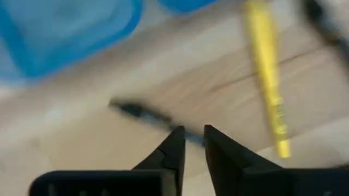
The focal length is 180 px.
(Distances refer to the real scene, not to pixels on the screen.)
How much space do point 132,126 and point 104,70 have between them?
5.7 cm

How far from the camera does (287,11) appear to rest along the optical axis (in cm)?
14.5

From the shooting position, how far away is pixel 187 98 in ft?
0.52

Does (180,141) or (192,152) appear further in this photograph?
(192,152)

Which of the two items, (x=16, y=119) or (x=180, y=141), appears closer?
(x=180, y=141)

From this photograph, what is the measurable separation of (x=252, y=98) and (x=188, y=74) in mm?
61

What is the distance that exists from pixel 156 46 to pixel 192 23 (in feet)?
0.12

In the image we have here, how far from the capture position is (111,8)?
150mm

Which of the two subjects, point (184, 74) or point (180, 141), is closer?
point (180, 141)

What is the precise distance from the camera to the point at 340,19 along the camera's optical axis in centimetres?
14.4

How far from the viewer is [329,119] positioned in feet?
0.51

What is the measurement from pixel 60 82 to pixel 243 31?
0.17 m

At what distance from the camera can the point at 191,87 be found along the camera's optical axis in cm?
15.8

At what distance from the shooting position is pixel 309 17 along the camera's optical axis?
0.468 feet

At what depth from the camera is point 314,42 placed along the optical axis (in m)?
0.15

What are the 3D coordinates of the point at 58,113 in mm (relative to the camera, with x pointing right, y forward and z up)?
(-114, 170, -13)

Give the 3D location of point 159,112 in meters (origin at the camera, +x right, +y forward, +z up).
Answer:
(-0.015, 0.162, -0.012)
